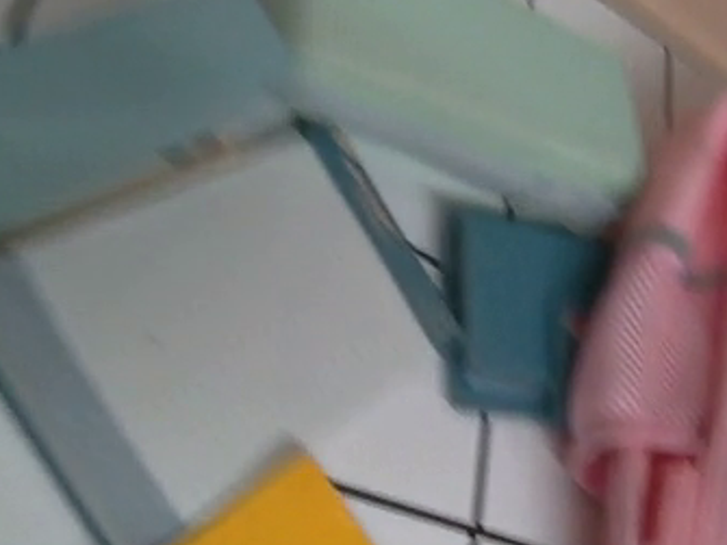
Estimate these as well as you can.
Operator: Between pixel 465,3 and pixel 228,520, which is at greater depth? Tell me briefly.
Robot: Pixel 465,3 is more distant.
Operator: How far off is pixel 237,53 from whoever took this picture? Tell me briefly.
Robot: That's 244mm.
Operator: What's the front-to-back distance from pixel 70,383 to pixel 430,233, relative to the camera? Tell me briefly.
Robot: Something like 96mm.
Operator: Tell me the distance between the camera and pixel 504,176. Tell me briefly.
Robot: Roughly 343mm from the viewpoint.
Operator: Length of the straight line joining pixel 237,53 and pixel 465,3? Tell me briefly.
Robot: They're about 124mm apart.
Operator: Depth to pixel 680,296, please. Tell me briefly.
Robot: Around 325mm.
Operator: Measure pixel 504,176 to pixel 228,520, straight line. Tell me briefly.
Robot: They're about 175mm apart.
